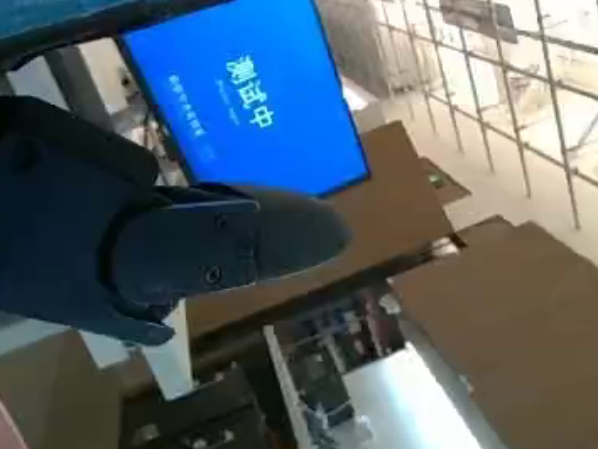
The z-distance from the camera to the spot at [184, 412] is 336 cm.
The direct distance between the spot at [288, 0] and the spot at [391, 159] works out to 287 cm.
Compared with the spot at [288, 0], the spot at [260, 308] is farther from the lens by 276 cm.
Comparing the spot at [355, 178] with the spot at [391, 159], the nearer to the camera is the spot at [355, 178].
